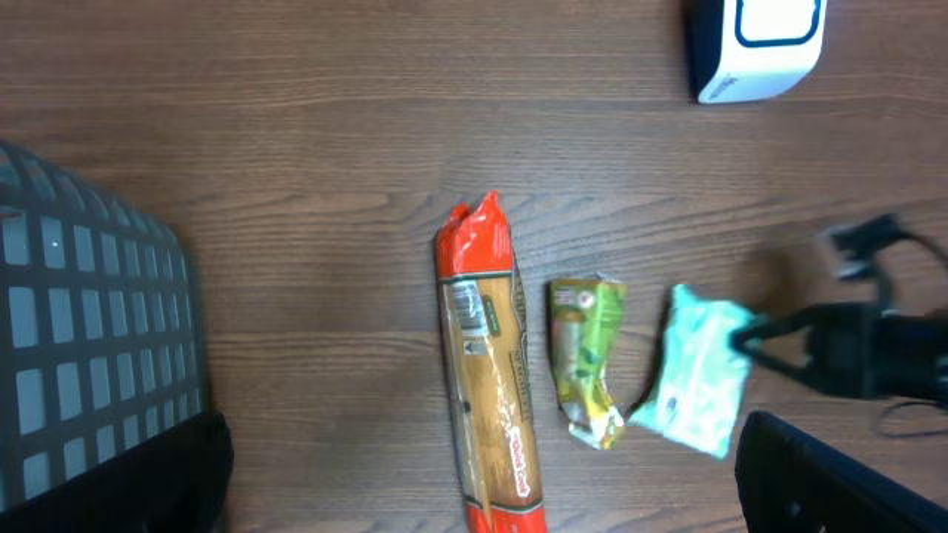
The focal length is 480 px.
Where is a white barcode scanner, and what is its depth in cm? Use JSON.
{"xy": [756, 37], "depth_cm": 39.5}
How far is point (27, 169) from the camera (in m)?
0.223
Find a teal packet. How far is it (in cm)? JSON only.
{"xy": [689, 409], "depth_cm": 41.3}
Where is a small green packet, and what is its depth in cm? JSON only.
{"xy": [587, 301], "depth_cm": 37.7}
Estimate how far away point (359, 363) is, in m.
0.419
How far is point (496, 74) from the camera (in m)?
0.446
